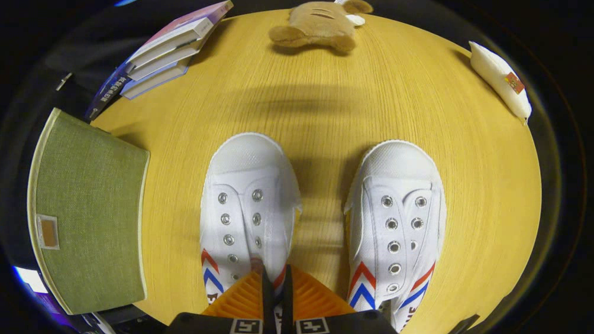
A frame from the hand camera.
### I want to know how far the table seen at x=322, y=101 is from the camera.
about 204mm

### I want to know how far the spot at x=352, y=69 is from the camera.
about 212mm

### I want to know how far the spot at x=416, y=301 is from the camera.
about 89mm

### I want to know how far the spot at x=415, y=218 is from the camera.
about 111mm

